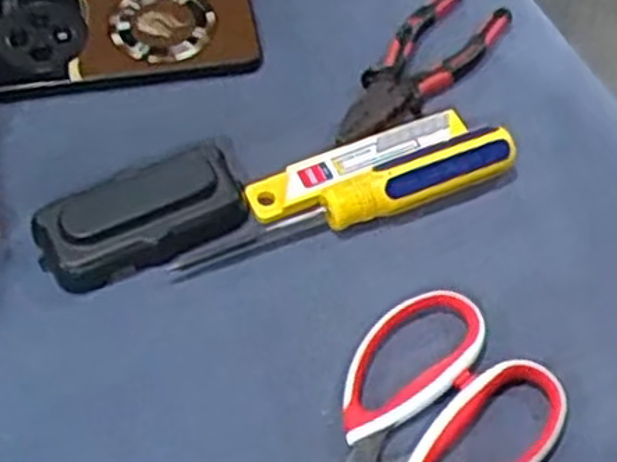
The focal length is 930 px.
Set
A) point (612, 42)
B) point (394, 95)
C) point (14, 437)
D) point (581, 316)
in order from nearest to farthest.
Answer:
point (14, 437)
point (581, 316)
point (394, 95)
point (612, 42)

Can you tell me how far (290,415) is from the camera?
0.454 meters

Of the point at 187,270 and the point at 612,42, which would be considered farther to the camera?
the point at 612,42

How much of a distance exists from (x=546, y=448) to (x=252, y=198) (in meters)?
0.203

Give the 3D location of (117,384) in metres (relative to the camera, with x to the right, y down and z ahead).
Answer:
(-0.093, 0.075, 0.459)

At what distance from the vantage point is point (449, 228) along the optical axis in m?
0.517

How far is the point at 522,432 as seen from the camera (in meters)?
0.451

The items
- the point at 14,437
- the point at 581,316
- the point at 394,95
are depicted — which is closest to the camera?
the point at 14,437

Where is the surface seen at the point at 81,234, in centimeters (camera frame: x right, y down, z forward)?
(-11.4, 0.2, 47.4)

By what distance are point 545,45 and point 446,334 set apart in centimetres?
22.5

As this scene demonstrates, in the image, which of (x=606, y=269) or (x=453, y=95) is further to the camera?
(x=453, y=95)

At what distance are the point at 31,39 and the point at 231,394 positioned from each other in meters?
0.264

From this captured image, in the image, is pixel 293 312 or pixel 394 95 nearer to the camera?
pixel 293 312

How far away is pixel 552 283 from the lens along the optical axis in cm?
50.4

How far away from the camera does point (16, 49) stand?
577mm

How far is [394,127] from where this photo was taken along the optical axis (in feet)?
1.776

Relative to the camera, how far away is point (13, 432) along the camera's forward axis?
44.5 cm

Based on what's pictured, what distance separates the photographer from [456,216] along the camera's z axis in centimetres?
52.0

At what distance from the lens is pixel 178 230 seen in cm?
49.3

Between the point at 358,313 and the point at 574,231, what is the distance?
0.443 feet

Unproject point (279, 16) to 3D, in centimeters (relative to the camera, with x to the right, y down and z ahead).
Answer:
(-1.9, -13.9, 60.5)

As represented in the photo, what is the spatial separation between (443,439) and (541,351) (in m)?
0.075
